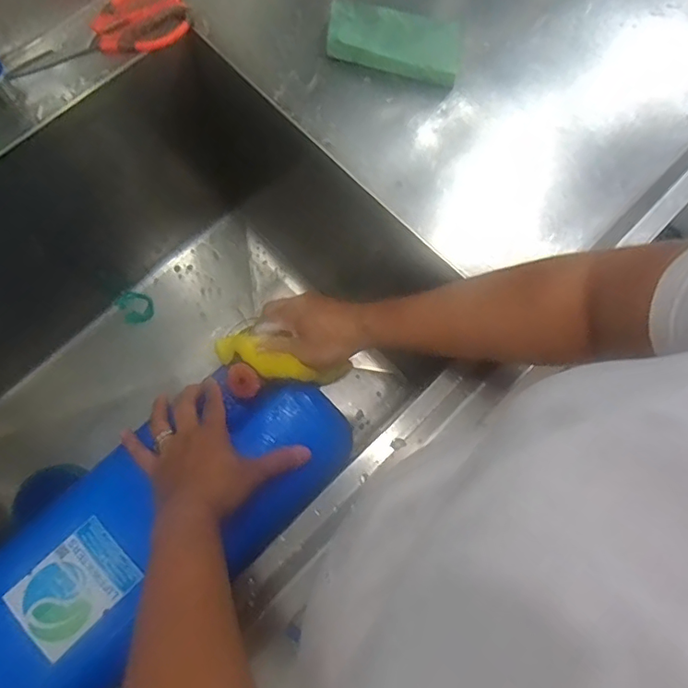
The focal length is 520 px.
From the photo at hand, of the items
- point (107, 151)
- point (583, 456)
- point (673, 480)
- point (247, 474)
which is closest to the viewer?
point (673, 480)

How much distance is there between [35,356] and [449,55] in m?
0.715

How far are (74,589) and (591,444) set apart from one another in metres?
0.453

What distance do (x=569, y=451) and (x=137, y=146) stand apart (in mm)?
851

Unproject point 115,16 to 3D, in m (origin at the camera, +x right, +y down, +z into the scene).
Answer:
(-0.247, -0.354, 0.558)

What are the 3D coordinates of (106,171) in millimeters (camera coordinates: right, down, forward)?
(-383, -278, 829)

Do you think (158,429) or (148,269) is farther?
(148,269)

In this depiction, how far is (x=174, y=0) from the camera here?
56.2 cm

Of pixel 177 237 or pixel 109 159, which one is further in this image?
pixel 177 237

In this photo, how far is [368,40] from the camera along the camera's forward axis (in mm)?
546

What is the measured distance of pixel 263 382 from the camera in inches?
20.80

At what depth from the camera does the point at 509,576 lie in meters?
0.185

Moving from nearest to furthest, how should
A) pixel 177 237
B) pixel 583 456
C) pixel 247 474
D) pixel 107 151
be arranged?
1. pixel 583 456
2. pixel 247 474
3. pixel 107 151
4. pixel 177 237

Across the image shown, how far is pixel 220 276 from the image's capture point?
0.904 meters

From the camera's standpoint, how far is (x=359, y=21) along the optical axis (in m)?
0.550

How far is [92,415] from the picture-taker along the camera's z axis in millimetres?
836

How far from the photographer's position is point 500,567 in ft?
0.620

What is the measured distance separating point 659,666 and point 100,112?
91.4cm

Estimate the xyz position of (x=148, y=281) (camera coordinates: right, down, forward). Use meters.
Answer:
(-0.335, -0.107, 0.884)

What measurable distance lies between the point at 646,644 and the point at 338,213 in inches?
26.34

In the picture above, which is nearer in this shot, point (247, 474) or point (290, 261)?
point (247, 474)

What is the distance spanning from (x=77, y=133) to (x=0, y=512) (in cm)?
57.3

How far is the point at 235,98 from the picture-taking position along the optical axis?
0.670 m
